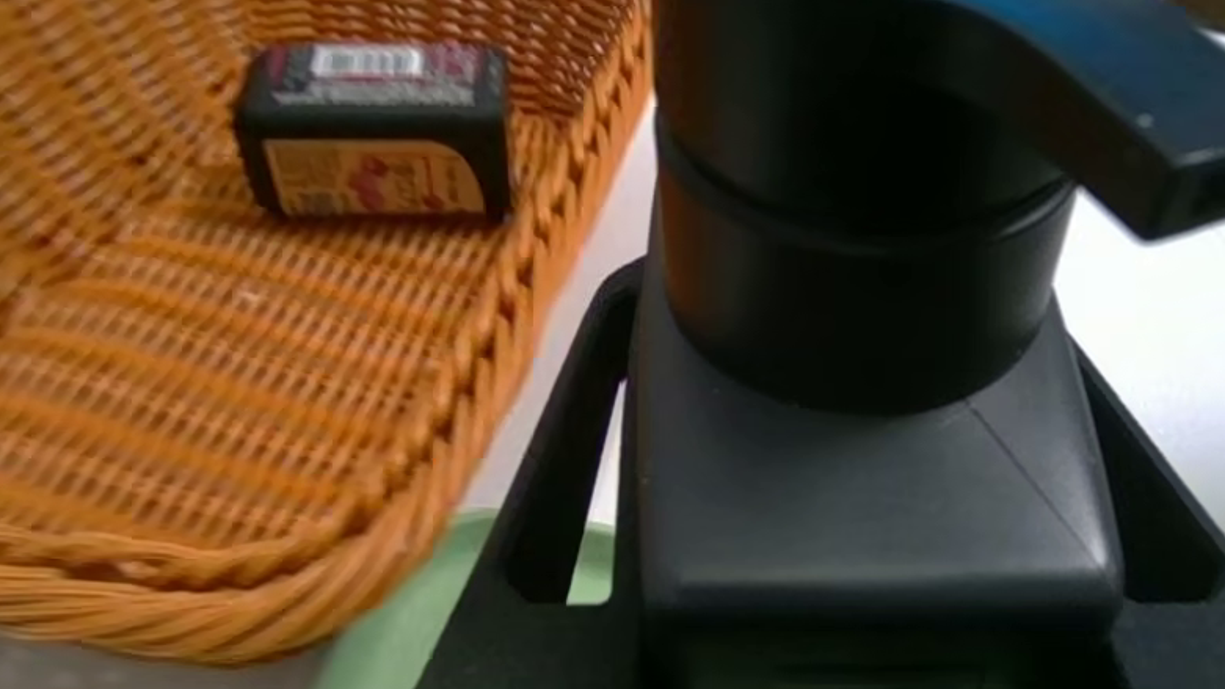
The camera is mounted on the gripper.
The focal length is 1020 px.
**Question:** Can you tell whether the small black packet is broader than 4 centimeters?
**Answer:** Yes

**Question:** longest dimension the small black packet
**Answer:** 7.9 centimeters

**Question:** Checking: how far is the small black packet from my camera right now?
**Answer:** 30.4 centimeters

